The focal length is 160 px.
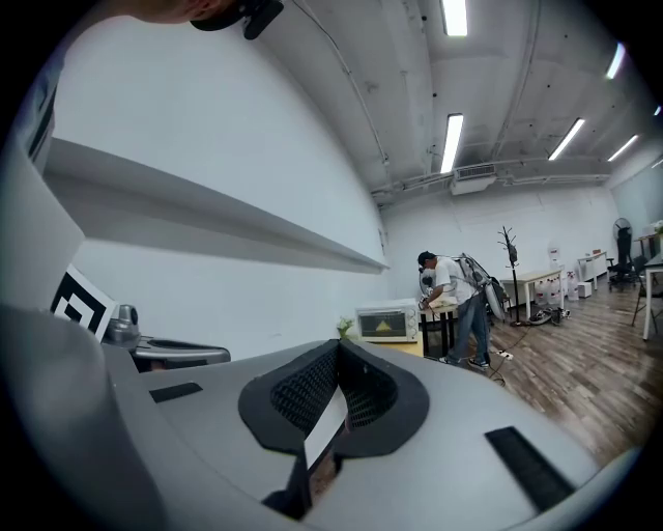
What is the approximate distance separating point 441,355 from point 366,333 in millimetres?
1529

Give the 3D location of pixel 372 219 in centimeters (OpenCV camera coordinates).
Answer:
(60.8, -74.9, 255.3)

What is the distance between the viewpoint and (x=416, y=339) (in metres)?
0.89

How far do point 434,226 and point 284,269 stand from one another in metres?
3.71

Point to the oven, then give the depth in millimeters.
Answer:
(387, 324), 1018 millimeters

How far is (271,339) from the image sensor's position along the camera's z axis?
25.15 inches

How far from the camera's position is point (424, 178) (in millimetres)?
2903

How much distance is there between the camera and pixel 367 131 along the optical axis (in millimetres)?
1762

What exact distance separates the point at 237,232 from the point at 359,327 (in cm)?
98.2

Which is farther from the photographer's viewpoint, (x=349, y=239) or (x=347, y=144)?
(x=347, y=144)

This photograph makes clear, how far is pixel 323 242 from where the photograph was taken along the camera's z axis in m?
1.02

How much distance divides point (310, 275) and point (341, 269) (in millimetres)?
502

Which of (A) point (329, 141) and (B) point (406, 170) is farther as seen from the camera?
(B) point (406, 170)

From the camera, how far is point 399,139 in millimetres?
1987

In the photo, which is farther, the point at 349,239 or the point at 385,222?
the point at 385,222

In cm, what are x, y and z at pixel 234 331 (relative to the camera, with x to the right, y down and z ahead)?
(-37.5, 24.9, 49.1)

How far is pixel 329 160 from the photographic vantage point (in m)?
1.29

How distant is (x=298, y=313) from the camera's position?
838mm
